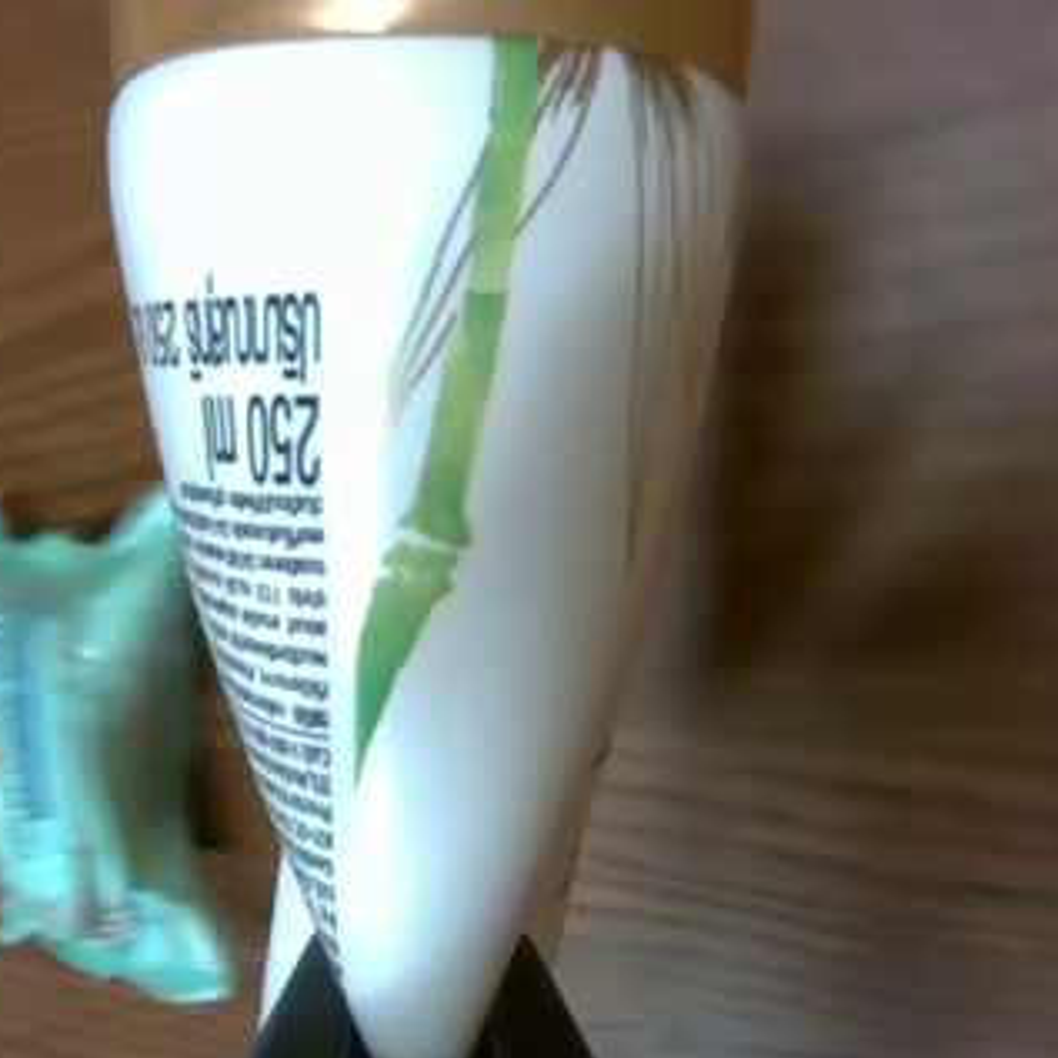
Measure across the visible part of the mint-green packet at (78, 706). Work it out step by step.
Real span ≈ 10.4 cm
Opposite edges: (58, 537), (110, 974)
Apparent span = √((110 - 58)² + (974 - 537)²) = 440 px
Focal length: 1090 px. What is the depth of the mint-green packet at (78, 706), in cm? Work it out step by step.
Depth = focal length × real span / apparent span = 1090 × 10.4 / 440 = 25.8 cm
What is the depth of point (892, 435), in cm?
20.3
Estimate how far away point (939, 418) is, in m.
0.200
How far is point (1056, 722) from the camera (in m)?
0.201
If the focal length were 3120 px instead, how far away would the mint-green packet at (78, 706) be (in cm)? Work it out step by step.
Depth = focal length × real span / apparent span = 3120 × 10.4 / 440 = 73.7 cm
